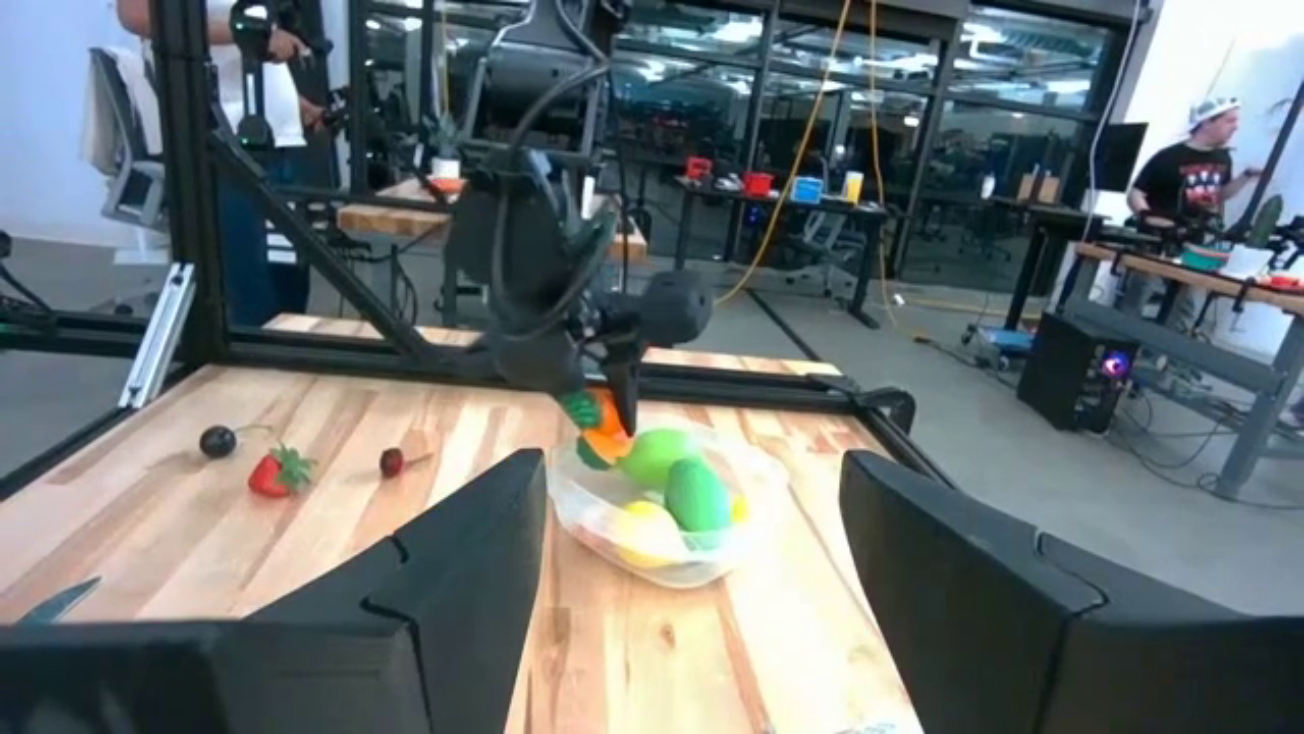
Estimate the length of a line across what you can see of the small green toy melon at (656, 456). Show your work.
Physical span ≈ 5.6 cm
Edges: (634, 478), (683, 432)
Span in the image = √((683 - 634)² + (478 - 432)²) = 67 px
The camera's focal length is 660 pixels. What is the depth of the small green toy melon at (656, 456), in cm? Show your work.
Distance = focal length × physical span / span in the image = 660 × 5.6 / 67 = 55.2 cm
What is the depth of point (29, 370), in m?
0.615
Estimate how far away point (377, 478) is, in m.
0.529
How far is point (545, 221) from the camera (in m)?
0.375
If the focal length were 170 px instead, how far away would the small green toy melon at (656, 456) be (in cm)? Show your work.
Distance = focal length × physical span / span in the image = 170 × 5.6 / 67 = 14.2 cm
